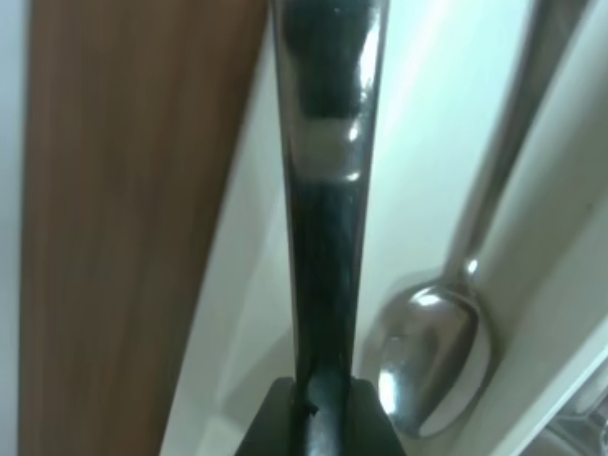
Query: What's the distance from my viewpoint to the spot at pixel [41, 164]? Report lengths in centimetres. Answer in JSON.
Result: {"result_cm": 32.7}
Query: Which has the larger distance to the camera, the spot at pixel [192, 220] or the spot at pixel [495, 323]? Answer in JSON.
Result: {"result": "spot at pixel [192, 220]"}
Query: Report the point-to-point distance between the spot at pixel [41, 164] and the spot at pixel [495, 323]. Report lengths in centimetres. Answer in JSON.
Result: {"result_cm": 27.6}
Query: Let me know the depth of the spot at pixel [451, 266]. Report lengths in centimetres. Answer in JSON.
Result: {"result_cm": 19.8}
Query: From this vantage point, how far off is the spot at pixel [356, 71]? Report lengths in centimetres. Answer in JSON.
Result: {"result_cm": 7.2}
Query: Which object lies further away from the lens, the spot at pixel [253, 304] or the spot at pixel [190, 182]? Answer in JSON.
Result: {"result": "spot at pixel [190, 182]"}
